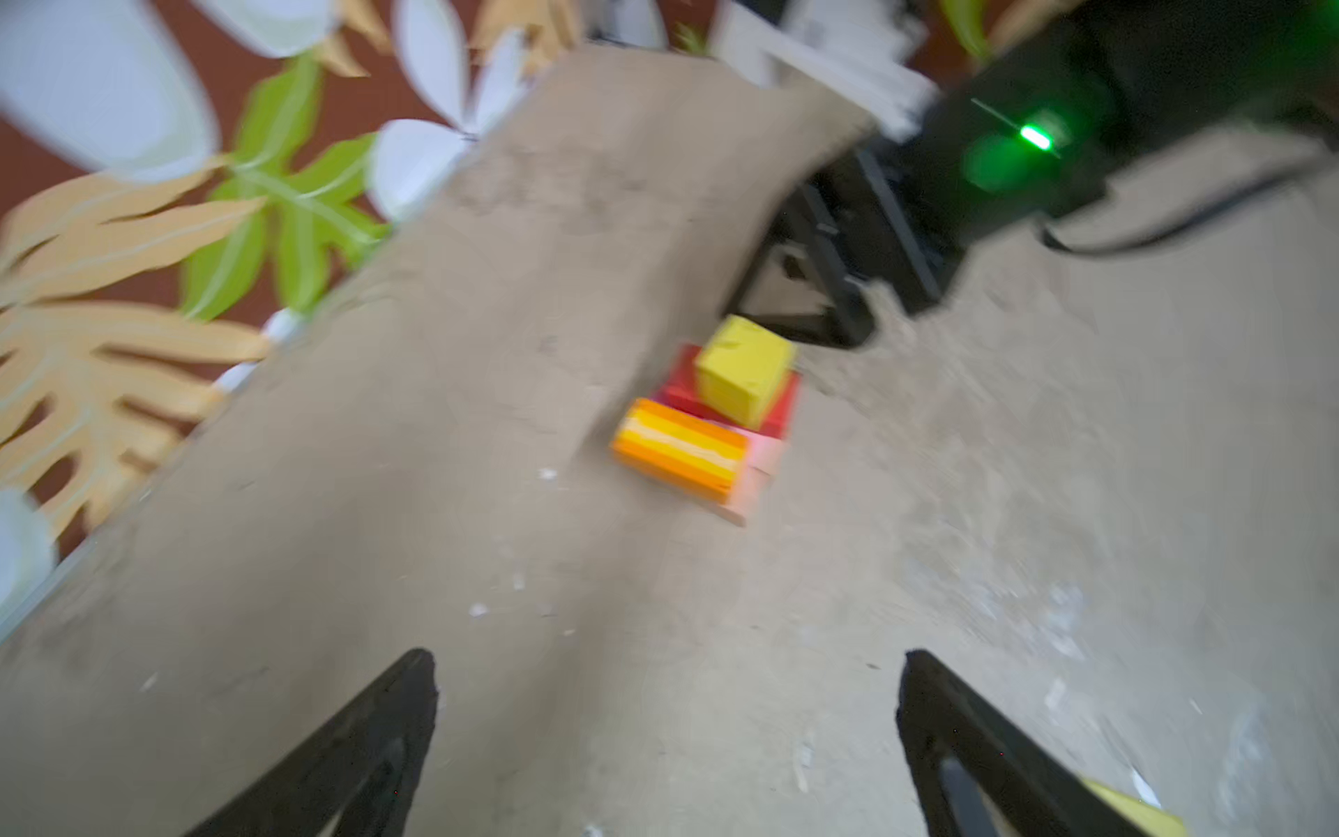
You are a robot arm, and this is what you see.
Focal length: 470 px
Taking its longest dimension, the orange block @ 681,448 measures about 5.9cm.
A gripper closing on the orange block @ 681,448 needs an opening of about 3.1cm.
To grasp the yellow cube @ 746,358, the gripper must open about 3.6cm.
The depth of the red block @ 676,393 is 22.6cm.
